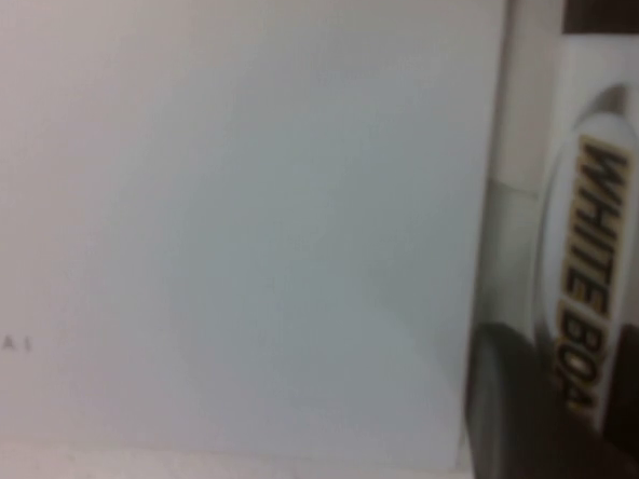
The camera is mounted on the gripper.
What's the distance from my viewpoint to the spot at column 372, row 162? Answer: Around 12.1 cm.
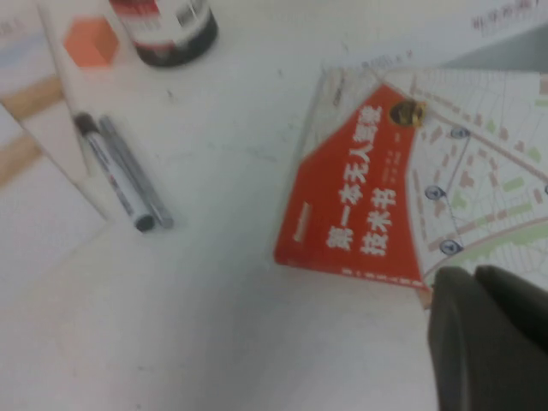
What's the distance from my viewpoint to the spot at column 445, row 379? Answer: Around 10.6 cm.
